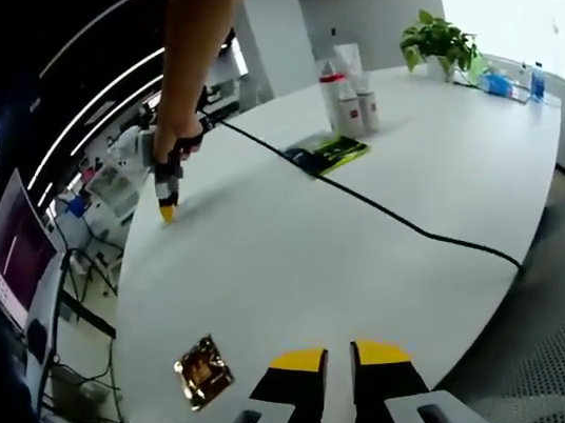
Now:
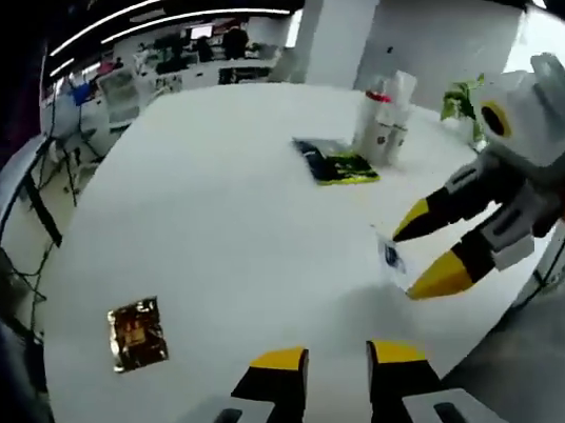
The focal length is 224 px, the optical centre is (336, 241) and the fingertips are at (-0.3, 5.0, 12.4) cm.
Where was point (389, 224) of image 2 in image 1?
[394, 184]
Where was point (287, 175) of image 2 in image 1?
[285, 183]
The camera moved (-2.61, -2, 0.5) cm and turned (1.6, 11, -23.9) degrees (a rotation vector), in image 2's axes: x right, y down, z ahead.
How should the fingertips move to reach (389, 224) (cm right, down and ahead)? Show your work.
In image 1: (394, 184)
Lens distortion: too large to triangulate
Depth: about 29.2 cm
Right of the camera: about 7.1 cm
Down from the camera: about -2.2 cm
Offset = (right, down, depth) - fingertips = (7.1, -2.2, 29.2) - (-0.3, 5.0, 12.4) = (7.4, -7.2, 16.8) cm
Would closing now pinch that exact spot? no
